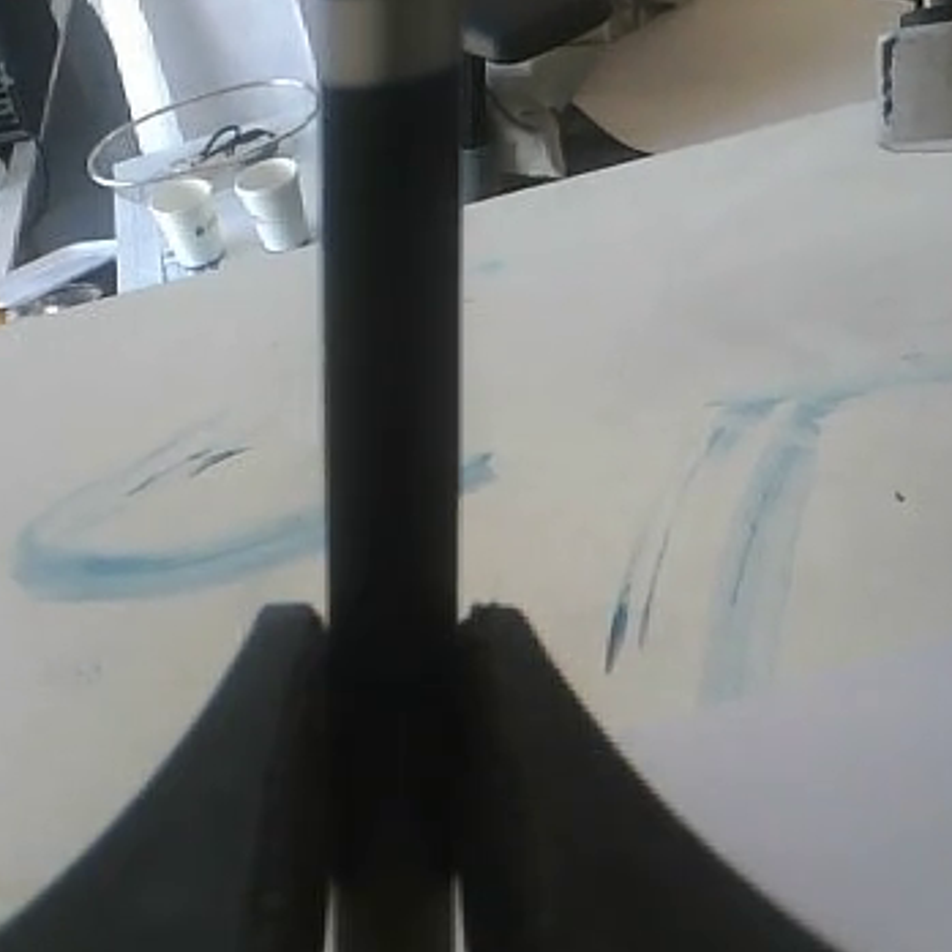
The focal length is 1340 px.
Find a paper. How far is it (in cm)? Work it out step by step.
Location: (773, 45)
Edge pixels: (588, 80), (900, 0)
Apparent size = √((900 − 588)² + (80 − 0)²) = 322 px
True size ≈ 30.4 cm
Depth = focal length × true size / apparent size = 1340 × 30.4 / 322 = 126.5 cm
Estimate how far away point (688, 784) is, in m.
0.304
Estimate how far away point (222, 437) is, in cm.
45.6
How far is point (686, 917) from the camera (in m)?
0.072
